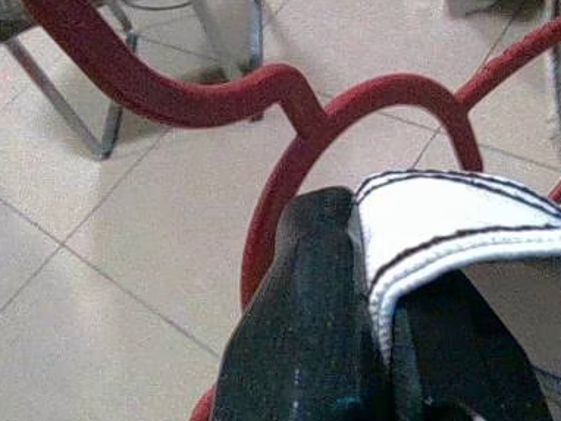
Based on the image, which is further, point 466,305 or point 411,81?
point 411,81

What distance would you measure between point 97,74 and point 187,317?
95.9cm

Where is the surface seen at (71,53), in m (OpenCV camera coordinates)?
(-0.038, -0.029, 0.108)

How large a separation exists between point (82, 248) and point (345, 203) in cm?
117.7

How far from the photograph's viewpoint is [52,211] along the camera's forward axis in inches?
49.80

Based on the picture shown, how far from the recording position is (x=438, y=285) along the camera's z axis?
6.8 centimetres

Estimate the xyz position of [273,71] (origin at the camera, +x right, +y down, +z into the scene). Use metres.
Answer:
(-0.001, -0.033, 0.138)

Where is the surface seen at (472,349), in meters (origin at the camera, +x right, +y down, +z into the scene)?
(0.020, 0.015, 0.062)

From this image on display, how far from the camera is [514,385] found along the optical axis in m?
0.061

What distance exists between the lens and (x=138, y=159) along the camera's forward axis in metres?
1.279

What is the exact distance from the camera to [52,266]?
46.60 inches

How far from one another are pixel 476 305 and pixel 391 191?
24 mm

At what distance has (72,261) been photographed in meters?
1.175

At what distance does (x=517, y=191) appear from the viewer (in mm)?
81

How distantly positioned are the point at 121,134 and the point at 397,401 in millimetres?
1343

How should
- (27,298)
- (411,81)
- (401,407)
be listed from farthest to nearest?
(27,298), (411,81), (401,407)

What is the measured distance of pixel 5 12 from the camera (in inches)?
39.64

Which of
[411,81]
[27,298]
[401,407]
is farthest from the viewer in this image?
[27,298]

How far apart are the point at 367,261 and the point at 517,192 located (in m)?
0.026

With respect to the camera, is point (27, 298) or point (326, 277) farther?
point (27, 298)

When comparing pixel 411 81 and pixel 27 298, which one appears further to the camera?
pixel 27 298

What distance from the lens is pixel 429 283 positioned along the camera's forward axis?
68 mm
